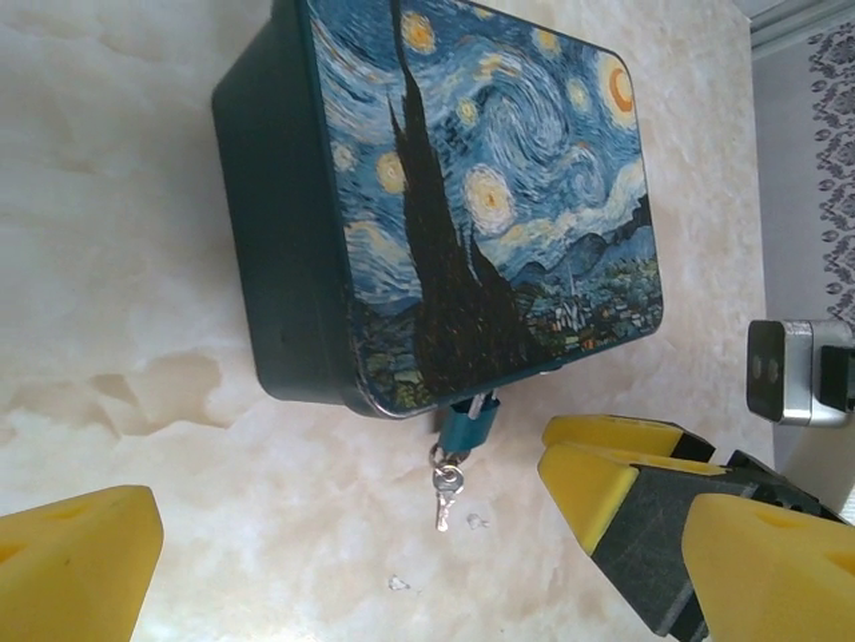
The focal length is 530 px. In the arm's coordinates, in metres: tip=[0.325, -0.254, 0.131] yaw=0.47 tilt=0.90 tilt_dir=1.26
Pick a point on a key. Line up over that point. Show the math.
Key: pixel (446, 475)
Where the gripper would land: (197, 457)
Offset right in the picture ≈ 0.115 m
Offset up in the picture ≈ -0.016 m
Picture right, in the arm's axes = (cos(yaw), sin(yaw)) = (cos(0.47), sin(0.47)) = (0.892, 0.453)
Picture up, in the arm's axes = (-sin(yaw), cos(yaw)) = (-0.453, 0.892)
Move = offset right × picture right + offset up × picture up = 0.115 × (0.892, 0.453) + (-0.016) × (-0.453, 0.892) = (0.110, 0.038) m
New position = tip + move = (0.325, -0.254) + (0.110, 0.038) = (0.435, -0.216) m
Length of the move = √(0.110² + 0.038²) = 0.116 m
Already lined up (within 0.02 m)? 0.116 ≥ 0.02, so no
